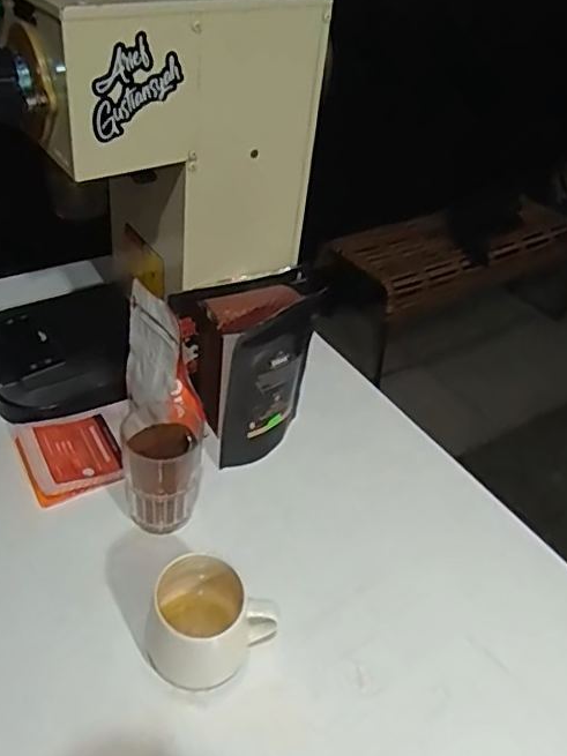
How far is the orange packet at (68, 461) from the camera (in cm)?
74.2
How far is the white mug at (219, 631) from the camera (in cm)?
56.6
